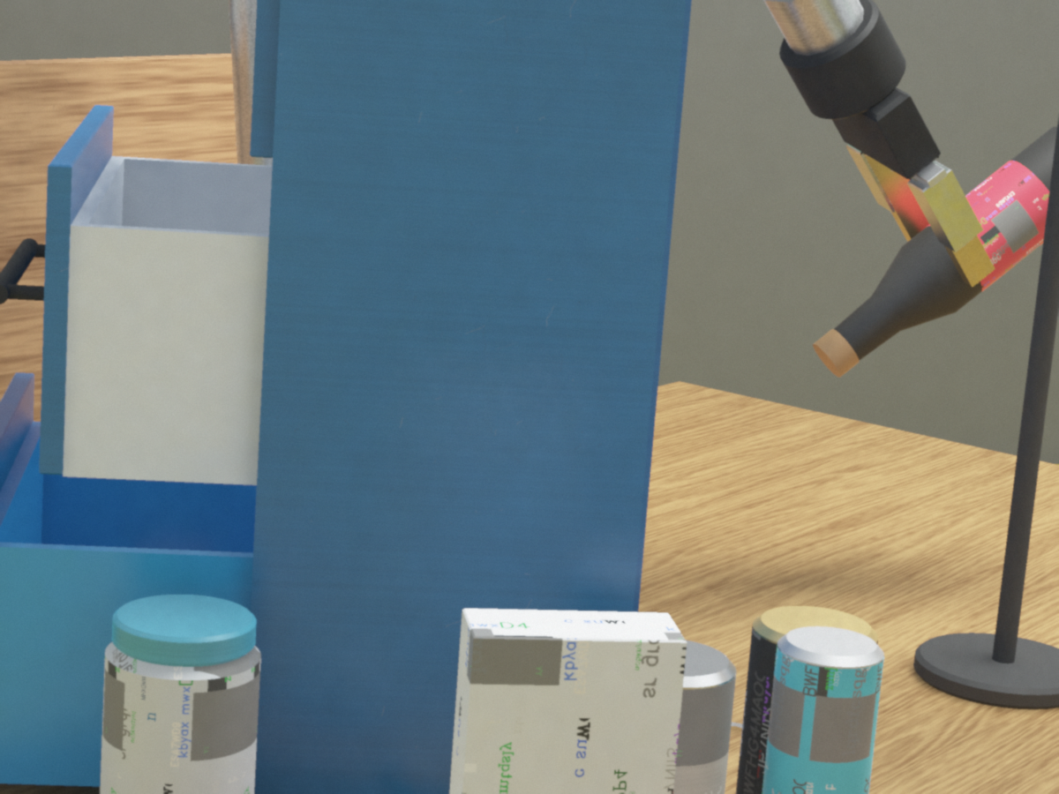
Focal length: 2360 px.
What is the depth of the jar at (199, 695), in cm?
114.9
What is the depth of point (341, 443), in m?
1.212
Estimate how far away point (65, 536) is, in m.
1.489
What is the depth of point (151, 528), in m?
1.493
